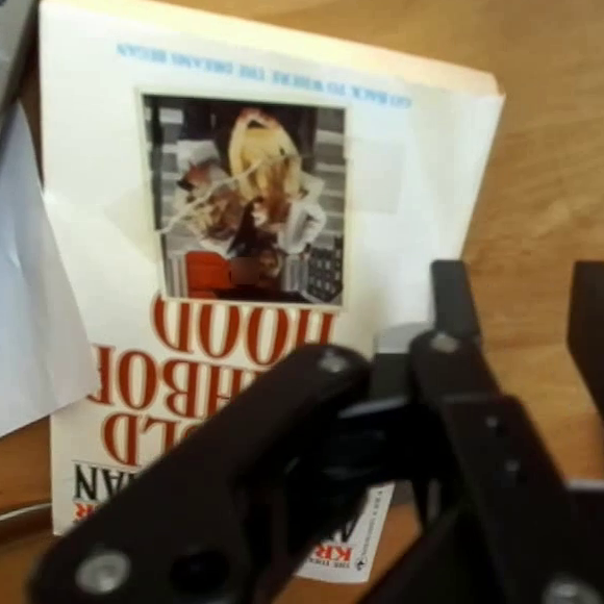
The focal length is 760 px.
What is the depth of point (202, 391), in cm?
22.0
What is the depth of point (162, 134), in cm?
18.0
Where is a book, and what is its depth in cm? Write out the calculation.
Pixel: (267, 152)
Edges: (62, 260), (460, 251)
Apparent size = sqrt((460 - 62)^2 + (260 - 251)^2) = 398 px
True size: about 10.2 cm
Distance = focal length * true size / apparent size = 760 * 10.2 / 398 = 19.5 cm
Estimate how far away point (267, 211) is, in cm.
19.0
